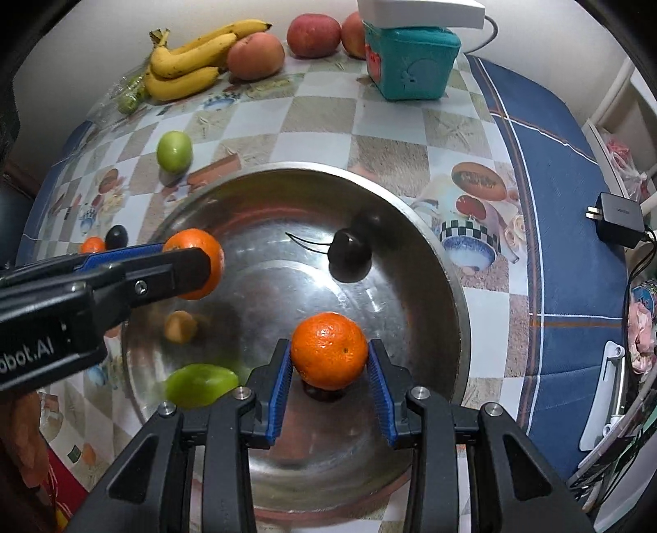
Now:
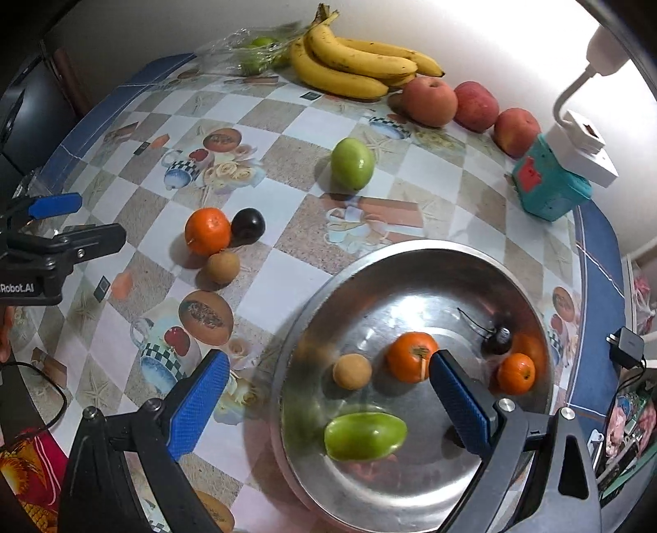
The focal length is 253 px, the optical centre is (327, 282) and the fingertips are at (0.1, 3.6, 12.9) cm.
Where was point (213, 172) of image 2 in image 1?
[103, 209]
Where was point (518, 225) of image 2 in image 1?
[378, 117]
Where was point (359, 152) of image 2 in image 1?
[171, 141]
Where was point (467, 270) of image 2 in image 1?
[275, 188]
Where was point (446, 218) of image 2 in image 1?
[267, 150]
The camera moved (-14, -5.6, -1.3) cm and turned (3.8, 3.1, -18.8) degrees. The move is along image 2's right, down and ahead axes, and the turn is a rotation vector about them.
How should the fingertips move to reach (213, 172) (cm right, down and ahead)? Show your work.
In image 1: (103, 209)
Lens distortion: too large to triangulate
Depth ≈ 22.7 cm
Right of the camera ≈ -11.9 cm
Down from the camera ≈ -11.4 cm
Offset = (right, down, depth) − fingertips = (-11.9, -11.4, 22.7) − (0.1, 3.6, 12.9) = (-12.0, -15.0, 9.8) cm
Is that point where the fingertips would close? no
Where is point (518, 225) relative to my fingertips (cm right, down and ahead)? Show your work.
In image 1: (378, 117)
Lens distortion: too large to triangulate
Depth ≈ 22.4 cm
Right of the camera ≈ 22.1 cm
Down from the camera ≈ -6.6 cm
Offset = (right, down, depth) − fingertips = (22.1, -6.6, 22.4) − (0.1, 3.6, 12.9) = (22.0, -10.2, 9.5) cm
Is that point where the fingertips would close? no
